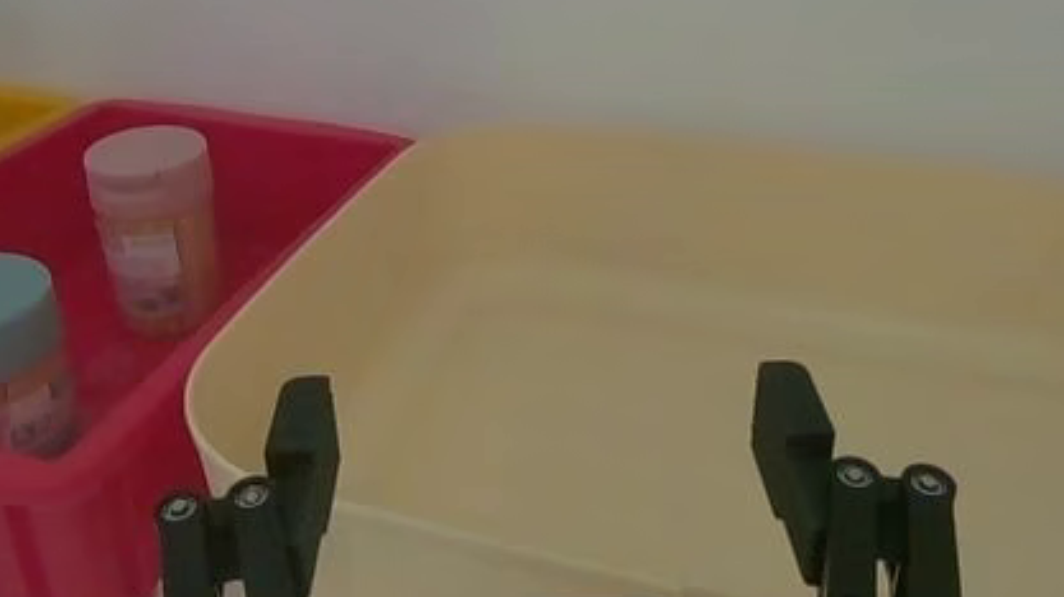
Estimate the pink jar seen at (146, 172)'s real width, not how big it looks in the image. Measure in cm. 4.5
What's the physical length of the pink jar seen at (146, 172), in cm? 8.9
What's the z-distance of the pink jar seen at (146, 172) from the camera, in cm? 40.0
